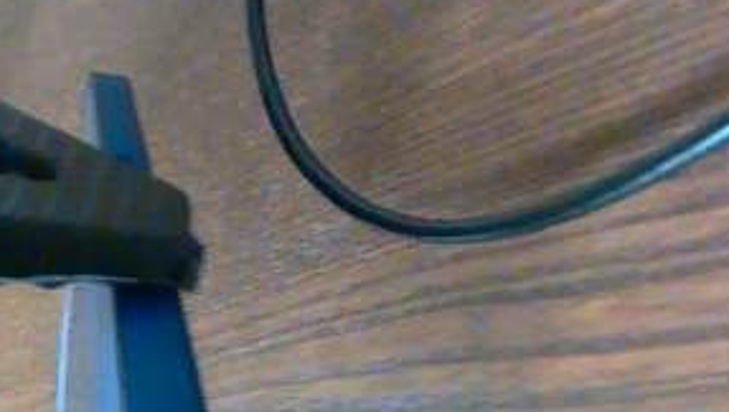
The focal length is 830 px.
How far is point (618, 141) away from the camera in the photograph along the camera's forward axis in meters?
0.17

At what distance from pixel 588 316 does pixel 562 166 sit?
2.9cm

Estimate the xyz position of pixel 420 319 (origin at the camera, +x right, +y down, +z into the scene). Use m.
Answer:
(0.012, 0.025, 0.187)

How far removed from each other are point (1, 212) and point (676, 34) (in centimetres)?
12.4

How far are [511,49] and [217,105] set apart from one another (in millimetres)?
84

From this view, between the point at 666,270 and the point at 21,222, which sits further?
the point at 666,270

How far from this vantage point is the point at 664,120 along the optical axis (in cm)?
16.0

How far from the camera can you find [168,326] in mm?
90

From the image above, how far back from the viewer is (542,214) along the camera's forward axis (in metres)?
0.15

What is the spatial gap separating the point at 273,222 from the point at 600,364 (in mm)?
88

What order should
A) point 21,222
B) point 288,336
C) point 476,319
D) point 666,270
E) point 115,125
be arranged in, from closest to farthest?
point 21,222, point 115,125, point 666,270, point 476,319, point 288,336

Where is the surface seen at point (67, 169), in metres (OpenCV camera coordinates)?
(-0.035, -0.005, 0.094)

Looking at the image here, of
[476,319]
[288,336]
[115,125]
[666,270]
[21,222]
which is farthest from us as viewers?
[288,336]

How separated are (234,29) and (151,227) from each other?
140mm

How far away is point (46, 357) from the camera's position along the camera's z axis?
0.27 metres

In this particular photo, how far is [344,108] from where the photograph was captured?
20.1 centimetres

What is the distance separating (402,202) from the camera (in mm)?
191

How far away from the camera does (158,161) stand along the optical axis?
0.24 metres

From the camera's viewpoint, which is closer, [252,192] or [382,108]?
[382,108]

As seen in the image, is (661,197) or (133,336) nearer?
(133,336)

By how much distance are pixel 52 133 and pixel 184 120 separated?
0.14 meters

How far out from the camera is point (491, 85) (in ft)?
0.59

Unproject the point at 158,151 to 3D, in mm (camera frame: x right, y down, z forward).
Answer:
(-61, -16, 240)
